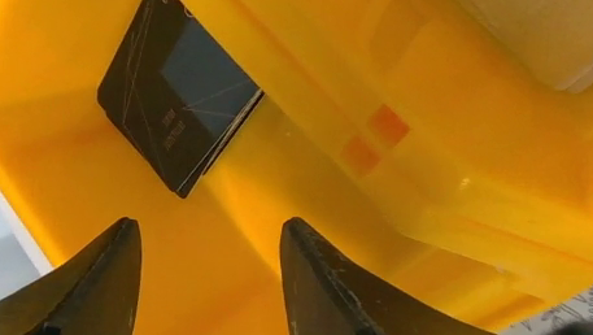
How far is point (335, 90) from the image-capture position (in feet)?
0.36

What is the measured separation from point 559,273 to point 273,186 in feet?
0.37

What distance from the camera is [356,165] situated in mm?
114

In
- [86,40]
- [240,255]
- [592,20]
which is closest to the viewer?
[592,20]

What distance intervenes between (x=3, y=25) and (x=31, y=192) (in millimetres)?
58

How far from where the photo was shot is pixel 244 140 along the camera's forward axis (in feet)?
0.73

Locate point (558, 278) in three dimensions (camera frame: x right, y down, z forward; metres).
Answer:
(0.058, 0.025, 0.135)

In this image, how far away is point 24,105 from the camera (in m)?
0.20

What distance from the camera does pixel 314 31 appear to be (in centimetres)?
10.9

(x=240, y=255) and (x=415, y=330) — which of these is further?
(x=240, y=255)

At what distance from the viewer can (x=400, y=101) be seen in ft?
0.35

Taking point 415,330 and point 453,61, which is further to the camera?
point 453,61

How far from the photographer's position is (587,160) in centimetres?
13.7

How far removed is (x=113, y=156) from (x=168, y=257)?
46 mm

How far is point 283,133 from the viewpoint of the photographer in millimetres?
212

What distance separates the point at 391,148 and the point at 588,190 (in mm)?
47

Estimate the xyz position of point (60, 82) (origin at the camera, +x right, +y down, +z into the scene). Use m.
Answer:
(-0.093, -0.033, 0.209)

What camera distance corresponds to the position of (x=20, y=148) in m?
0.19

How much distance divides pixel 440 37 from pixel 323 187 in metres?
0.08

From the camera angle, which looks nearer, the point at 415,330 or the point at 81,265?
the point at 415,330

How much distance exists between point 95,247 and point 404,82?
0.234 ft

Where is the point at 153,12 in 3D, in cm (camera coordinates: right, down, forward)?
(-5.4, -5.8, 20.5)

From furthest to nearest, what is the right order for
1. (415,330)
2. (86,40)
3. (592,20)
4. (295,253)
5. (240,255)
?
(240,255) → (86,40) → (592,20) → (295,253) → (415,330)
